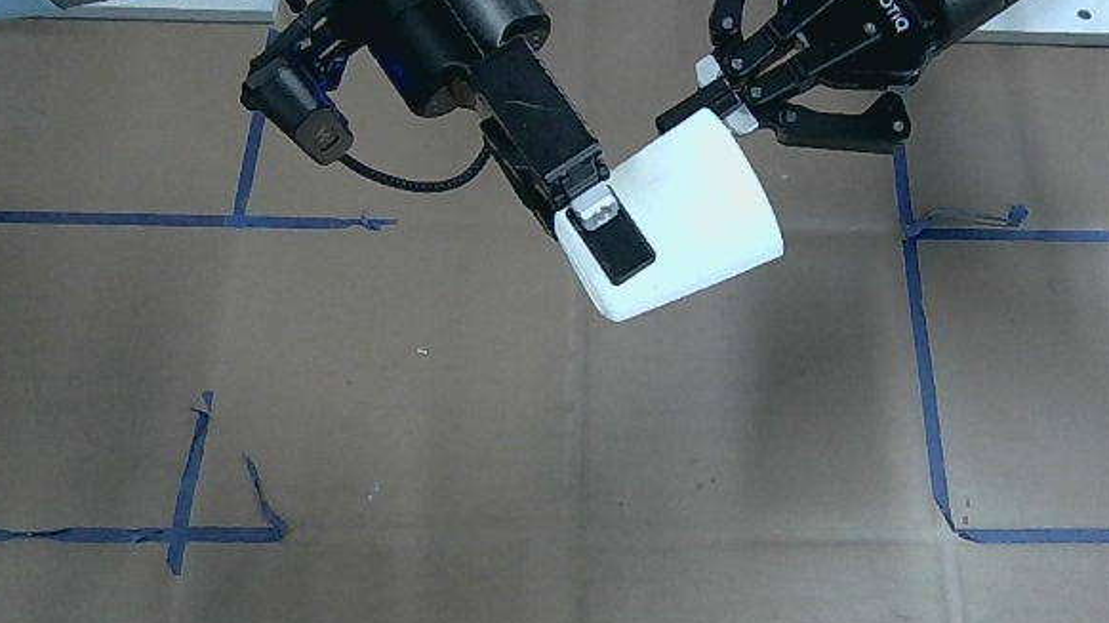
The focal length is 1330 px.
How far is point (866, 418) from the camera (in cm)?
90.5
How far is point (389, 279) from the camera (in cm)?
94.2
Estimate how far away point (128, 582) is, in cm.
82.8
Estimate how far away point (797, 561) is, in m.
0.851
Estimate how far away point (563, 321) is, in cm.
93.1
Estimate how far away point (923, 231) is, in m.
0.986
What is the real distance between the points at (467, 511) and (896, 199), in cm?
39.5
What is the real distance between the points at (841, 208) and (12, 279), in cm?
59.6
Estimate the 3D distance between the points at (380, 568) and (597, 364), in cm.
19.8
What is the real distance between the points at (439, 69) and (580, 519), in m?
0.375
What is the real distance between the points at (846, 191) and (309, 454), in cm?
43.1
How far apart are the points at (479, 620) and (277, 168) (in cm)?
38.4
